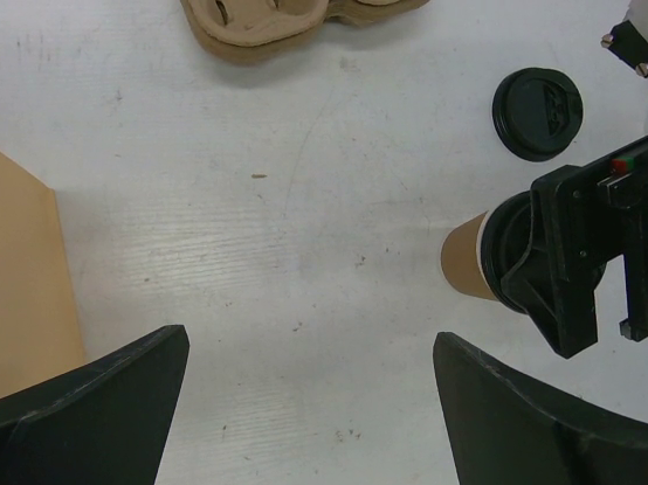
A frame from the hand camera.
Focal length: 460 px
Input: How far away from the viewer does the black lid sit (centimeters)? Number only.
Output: 42.7
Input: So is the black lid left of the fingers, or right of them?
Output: right
